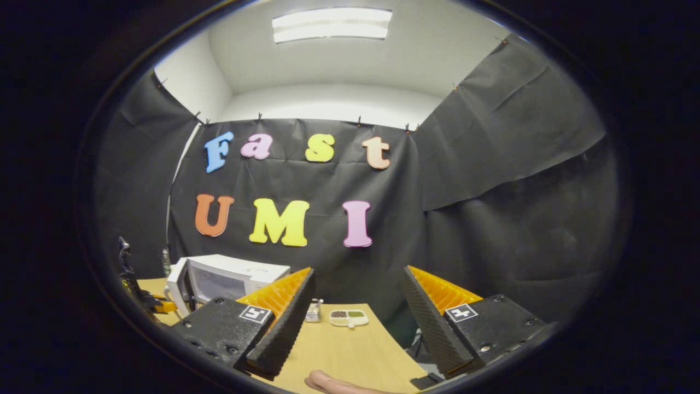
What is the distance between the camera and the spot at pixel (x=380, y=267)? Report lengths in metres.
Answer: Roughly 0.977m.
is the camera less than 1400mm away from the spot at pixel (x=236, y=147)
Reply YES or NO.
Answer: YES
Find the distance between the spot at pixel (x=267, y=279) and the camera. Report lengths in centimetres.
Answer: The depth is 48.6cm.
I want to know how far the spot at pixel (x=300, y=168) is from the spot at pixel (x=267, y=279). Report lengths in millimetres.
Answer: It comes to 814mm.
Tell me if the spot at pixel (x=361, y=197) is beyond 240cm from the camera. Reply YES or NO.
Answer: NO
